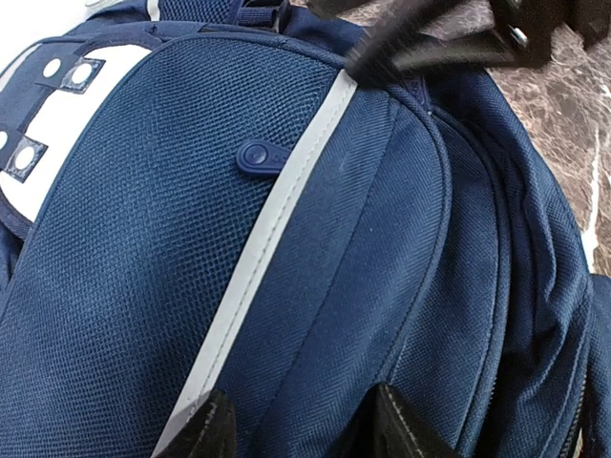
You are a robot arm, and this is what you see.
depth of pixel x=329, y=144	11.2 centimetres
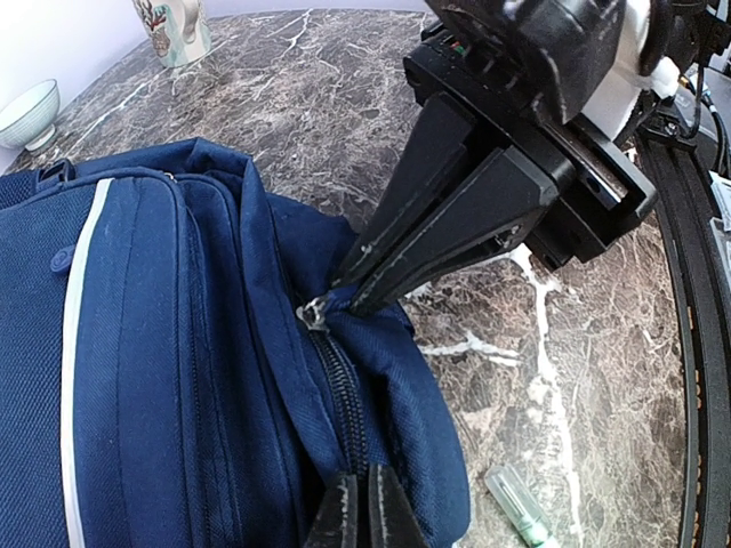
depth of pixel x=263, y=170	28.3 centimetres
